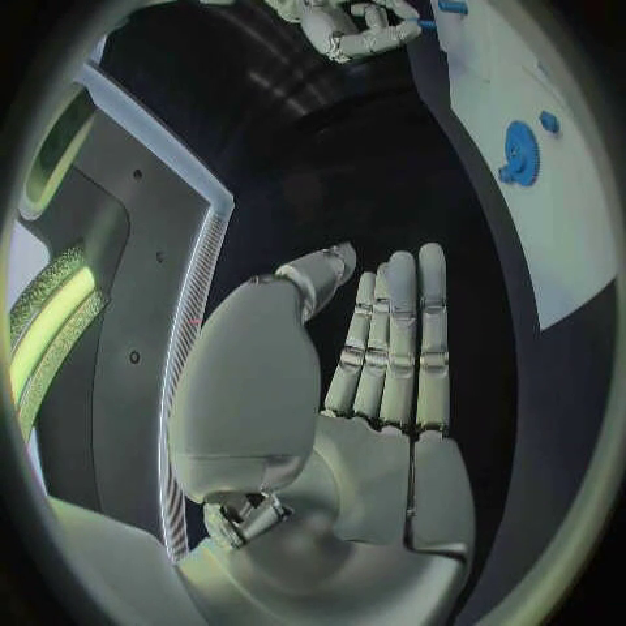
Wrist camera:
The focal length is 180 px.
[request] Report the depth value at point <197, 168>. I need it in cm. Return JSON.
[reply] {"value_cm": 131.4}
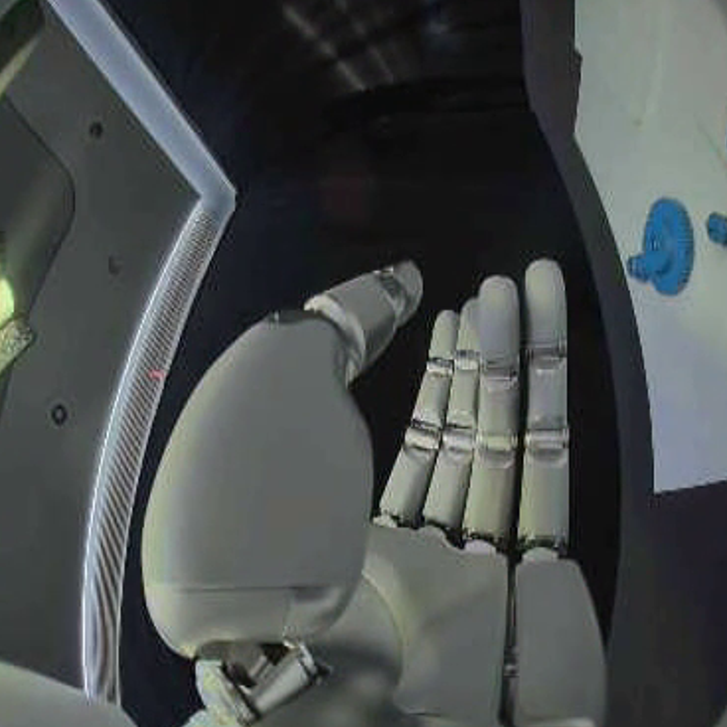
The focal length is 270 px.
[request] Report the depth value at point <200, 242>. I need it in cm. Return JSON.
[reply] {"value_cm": 138.2}
